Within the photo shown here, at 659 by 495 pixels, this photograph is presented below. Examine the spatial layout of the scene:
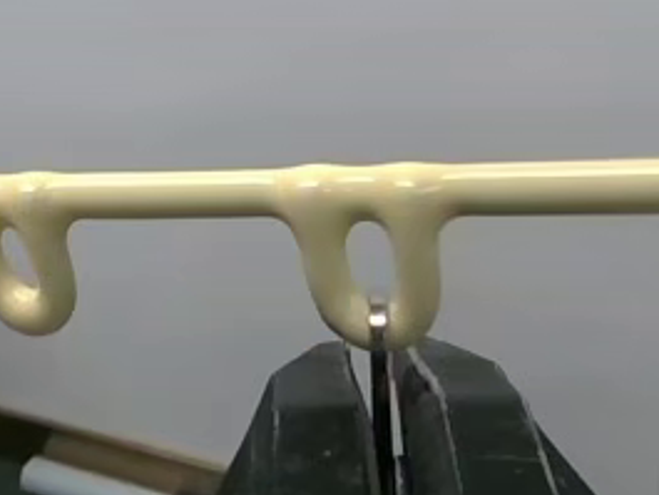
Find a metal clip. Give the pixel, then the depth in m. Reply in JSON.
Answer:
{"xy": [381, 381], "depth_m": 0.096}

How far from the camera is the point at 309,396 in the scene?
0.271 ft

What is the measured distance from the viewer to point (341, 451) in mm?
75

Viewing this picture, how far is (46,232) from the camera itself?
0.351 feet

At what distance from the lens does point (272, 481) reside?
7.3 cm

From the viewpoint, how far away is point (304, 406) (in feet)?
0.267
